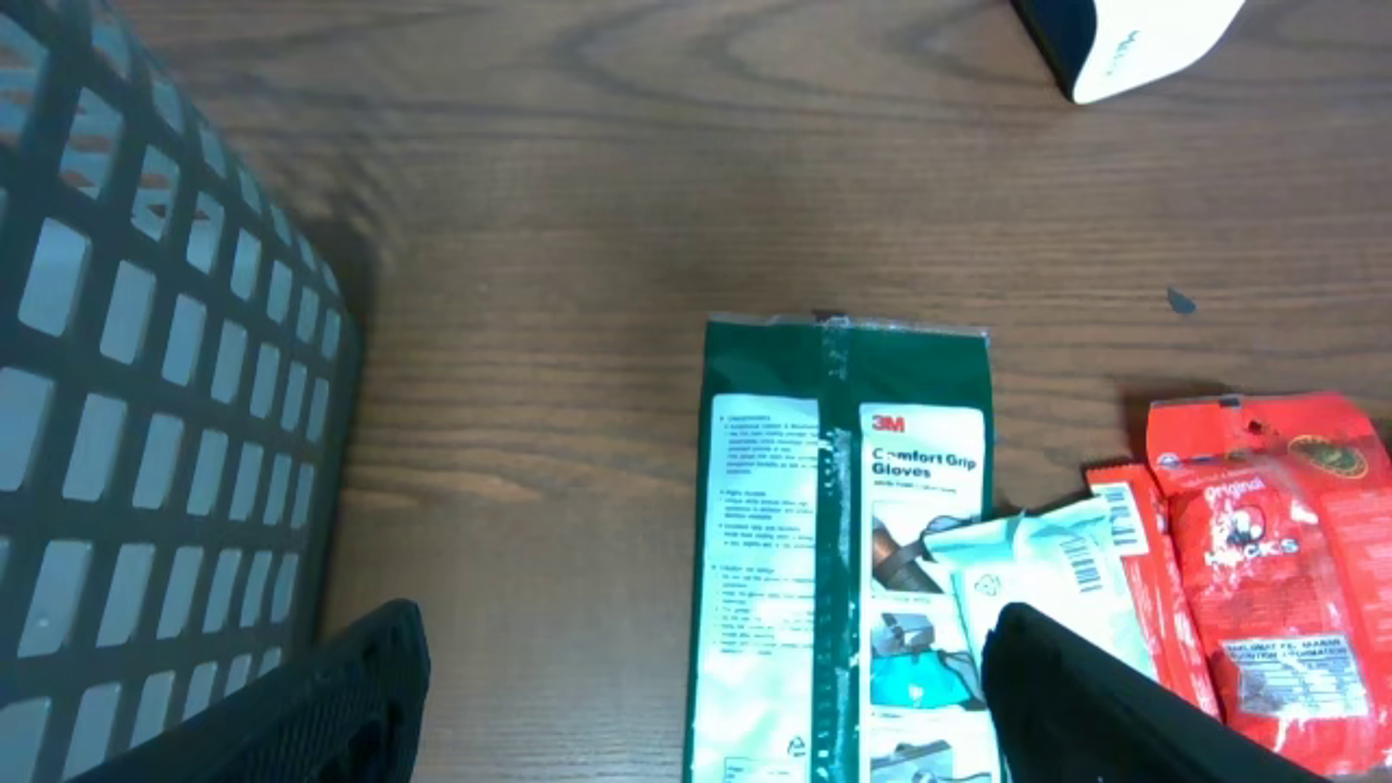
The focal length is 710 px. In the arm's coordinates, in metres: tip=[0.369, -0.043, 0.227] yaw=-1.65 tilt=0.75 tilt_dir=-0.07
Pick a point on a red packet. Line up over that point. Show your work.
Red packet: pixel (1123, 481)
Spot straight below the gripper: (698, 615)
Error right in the image ≈ 0.194 m
Error up in the image ≈ 0.060 m
Image right, in the arm's axes = (cos(yaw), sin(yaw)) = (cos(-1.65), sin(-1.65)) = (-0.079, -0.997)
Image up, in the arm's axes = (-sin(yaw), cos(yaw)) = (0.997, -0.079)
Move = error right × image right + error up × image up = 0.194 × (-0.079, -0.997) + 0.060 × (0.997, -0.079) = (0.044, -0.198) m
New position = tip + move = (0.369, -0.043) + (0.044, -0.198) = (0.413, -0.241) m
Length of the move = √(0.044² + (-0.198)²) = 0.203 m
Already lined up (within 0.02 m)? 0.203 ≥ 0.02, so no
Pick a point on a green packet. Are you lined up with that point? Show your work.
Green packet: pixel (849, 433)
Spot straight below the gripper: (698, 615)
Error right in the image ≈ 0.069 m
Error up in the image ≈ 0.082 m
Image right, in the arm's axes = (cos(yaw), sin(yaw)) = (cos(-1.65), sin(-1.65)) = (-0.079, -0.997)
Image up, in the arm's axes = (-sin(yaw), cos(yaw)) = (0.997, -0.079)
Move = error right × image right + error up × image up = 0.069 × (-0.079, -0.997) + 0.082 × (0.997, -0.079) = (0.076, -0.075) m
New position = tip + move = (0.369, -0.043) + (0.076, -0.075) = (0.445, -0.118) m
Length of the move = √(0.076² + (-0.075)²) = 0.107 m
Lined up (within 0.02 m)? 0.107 ≥ 0.02, so no
